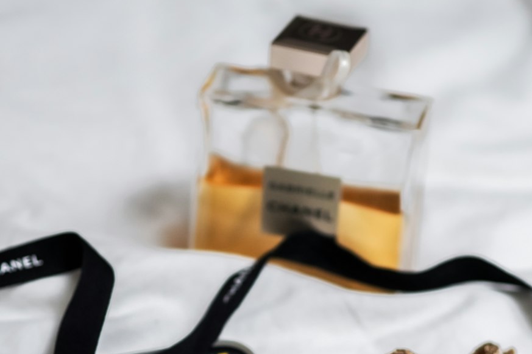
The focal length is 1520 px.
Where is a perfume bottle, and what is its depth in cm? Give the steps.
Location: (311, 150)
Edges: (203, 116), (420, 189)
Size in the image = √((420 − 203)² + (189 − 116)²) = 229 px
Actual size ≈ 8.5 cm
Distance from the camera = focal length × actual size ÷ size in the image = 1520 × 8.5 ÷ 229 = 56.4 cm
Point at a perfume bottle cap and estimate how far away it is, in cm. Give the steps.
Location: (316, 45)
Edges: (270, 51), (367, 38)
Size in the image = √((367 − 270)² + (51 − 38)²) = 98 px
Actual size ≈ 3.4 cm
Distance from the camera = focal length × actual size ÷ size in the image = 1520 × 3.4 ÷ 98 = 52.7 cm
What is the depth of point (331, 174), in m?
0.568
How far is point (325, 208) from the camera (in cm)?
55.7
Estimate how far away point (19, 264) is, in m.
0.521
